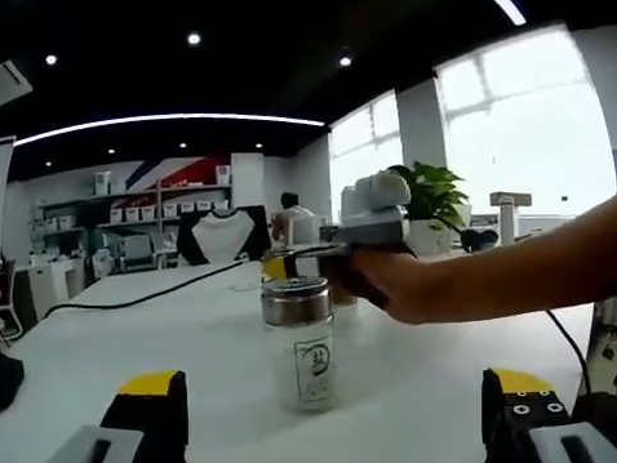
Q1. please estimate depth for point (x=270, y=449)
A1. 117 millimetres

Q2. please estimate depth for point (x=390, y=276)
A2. 247 millimetres

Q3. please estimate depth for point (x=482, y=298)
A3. 181 millimetres

